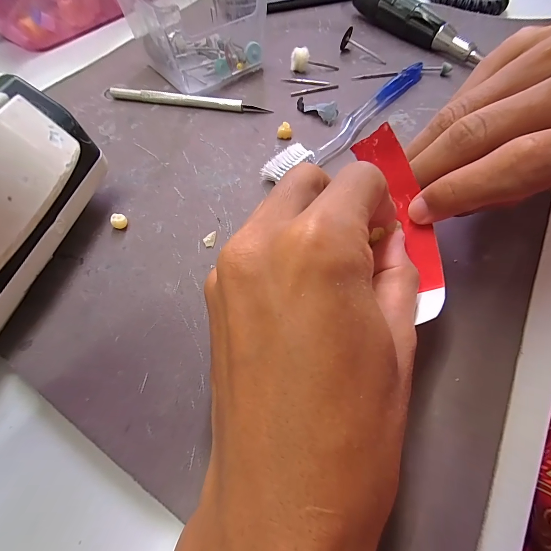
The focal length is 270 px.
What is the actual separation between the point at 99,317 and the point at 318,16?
374 mm

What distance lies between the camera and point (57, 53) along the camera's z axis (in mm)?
291

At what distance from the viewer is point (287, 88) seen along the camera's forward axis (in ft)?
0.798

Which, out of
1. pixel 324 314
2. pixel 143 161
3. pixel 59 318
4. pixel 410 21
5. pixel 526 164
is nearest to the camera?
pixel 324 314

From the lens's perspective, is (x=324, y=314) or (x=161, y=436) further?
(x=161, y=436)

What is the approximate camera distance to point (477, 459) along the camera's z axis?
11.5 centimetres

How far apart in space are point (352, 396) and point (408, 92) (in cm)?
27.4

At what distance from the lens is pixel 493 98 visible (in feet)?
0.375

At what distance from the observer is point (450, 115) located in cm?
12.2

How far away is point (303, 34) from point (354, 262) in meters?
0.322

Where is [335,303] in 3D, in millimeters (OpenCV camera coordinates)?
(15, 7, 70)

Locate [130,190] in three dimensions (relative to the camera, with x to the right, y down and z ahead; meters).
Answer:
(-0.100, -0.059, 0.189)

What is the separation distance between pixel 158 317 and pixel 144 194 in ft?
0.302

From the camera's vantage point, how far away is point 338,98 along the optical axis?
0.235m

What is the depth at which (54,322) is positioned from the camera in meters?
0.145

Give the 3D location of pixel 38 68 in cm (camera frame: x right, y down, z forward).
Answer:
(-24.9, -21.8, 28.7)

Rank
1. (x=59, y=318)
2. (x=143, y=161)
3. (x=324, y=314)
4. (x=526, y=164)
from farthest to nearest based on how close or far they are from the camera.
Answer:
(x=143, y=161) > (x=59, y=318) > (x=526, y=164) > (x=324, y=314)

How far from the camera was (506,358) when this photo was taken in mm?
134

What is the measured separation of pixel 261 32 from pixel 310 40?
0.055 meters

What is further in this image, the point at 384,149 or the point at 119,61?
the point at 119,61

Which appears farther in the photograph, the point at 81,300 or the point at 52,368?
the point at 81,300

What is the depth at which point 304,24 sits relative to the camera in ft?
0.965

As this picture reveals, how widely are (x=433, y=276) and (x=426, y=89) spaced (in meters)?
0.214
